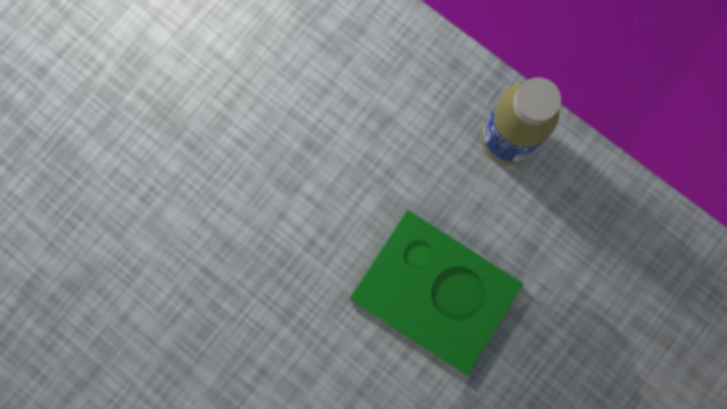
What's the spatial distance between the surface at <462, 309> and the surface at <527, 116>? 17 cm
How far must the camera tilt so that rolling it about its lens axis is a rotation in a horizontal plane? 9°
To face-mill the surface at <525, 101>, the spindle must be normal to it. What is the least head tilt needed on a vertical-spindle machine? 1°
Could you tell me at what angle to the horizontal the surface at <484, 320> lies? 0°
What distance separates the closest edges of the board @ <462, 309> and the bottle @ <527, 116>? 7 cm
